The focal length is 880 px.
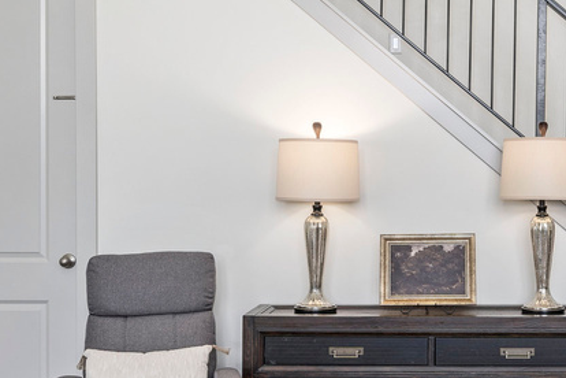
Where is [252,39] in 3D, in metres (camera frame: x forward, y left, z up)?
(3.91, 0.13, 0.66)

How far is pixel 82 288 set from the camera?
13.3 feet

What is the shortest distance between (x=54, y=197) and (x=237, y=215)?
83 centimetres

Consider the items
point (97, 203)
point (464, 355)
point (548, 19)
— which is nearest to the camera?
point (464, 355)

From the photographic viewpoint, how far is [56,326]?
13.4 feet

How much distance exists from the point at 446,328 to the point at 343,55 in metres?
1.28

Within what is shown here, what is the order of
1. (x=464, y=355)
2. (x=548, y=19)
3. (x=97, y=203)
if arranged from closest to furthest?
1. (x=464, y=355)
2. (x=97, y=203)
3. (x=548, y=19)

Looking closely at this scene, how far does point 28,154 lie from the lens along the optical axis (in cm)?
415

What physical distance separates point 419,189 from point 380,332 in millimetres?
726

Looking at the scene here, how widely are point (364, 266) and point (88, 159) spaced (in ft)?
4.25

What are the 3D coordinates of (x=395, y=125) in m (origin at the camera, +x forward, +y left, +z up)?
(3.83, -0.50, 0.28)

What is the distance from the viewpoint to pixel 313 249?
3658 mm

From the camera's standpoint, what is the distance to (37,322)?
411cm

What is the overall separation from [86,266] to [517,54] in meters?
2.57

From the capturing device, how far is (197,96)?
3.96 meters

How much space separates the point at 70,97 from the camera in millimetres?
4102

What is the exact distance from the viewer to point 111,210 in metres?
4.03

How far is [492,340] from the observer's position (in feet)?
11.0

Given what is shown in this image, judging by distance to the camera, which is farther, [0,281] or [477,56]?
[477,56]

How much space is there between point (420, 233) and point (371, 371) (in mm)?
707

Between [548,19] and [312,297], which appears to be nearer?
[312,297]

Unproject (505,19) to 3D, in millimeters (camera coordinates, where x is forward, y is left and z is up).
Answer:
(4817, -1253, 957)
